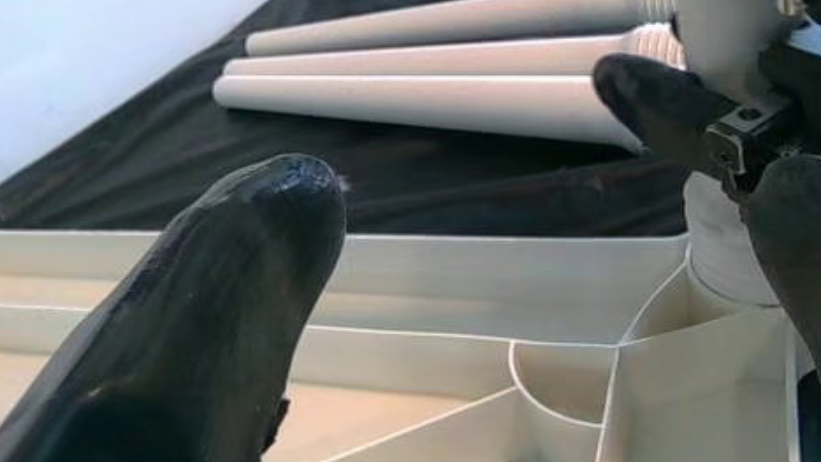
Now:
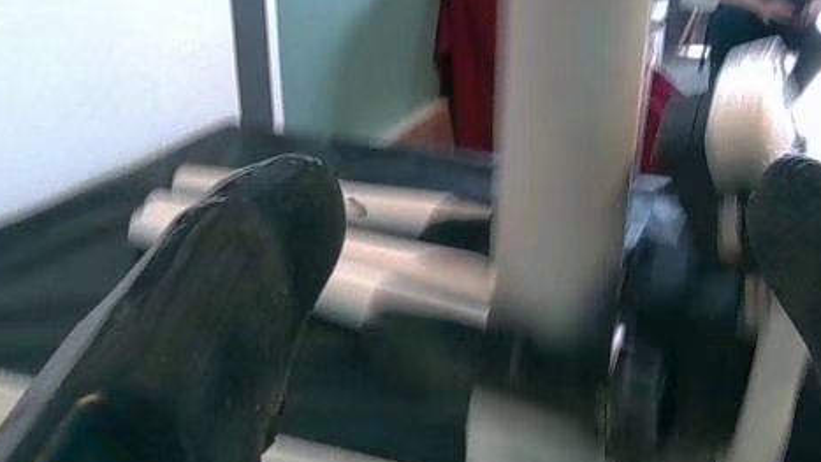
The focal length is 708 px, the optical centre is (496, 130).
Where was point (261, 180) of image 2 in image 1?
on the gripper
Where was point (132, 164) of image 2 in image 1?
[212, 41]
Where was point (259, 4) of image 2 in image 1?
out of view
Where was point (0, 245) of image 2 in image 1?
[112, 133]
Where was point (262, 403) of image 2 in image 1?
on the gripper
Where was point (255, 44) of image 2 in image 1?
out of view
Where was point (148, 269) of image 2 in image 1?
on the gripper
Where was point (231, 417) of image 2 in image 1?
on the gripper
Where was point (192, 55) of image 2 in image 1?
out of view
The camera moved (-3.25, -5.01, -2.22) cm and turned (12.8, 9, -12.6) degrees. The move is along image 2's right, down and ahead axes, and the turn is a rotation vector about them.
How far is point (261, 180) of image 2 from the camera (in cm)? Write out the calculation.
Same point in image 1: it moves with the camera, so can't triangulate
Depth by eye: about 8.8 cm
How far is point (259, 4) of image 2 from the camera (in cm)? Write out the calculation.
Same point in image 1: out of view, so can't triangulate
Depth by eye: about 94.9 cm
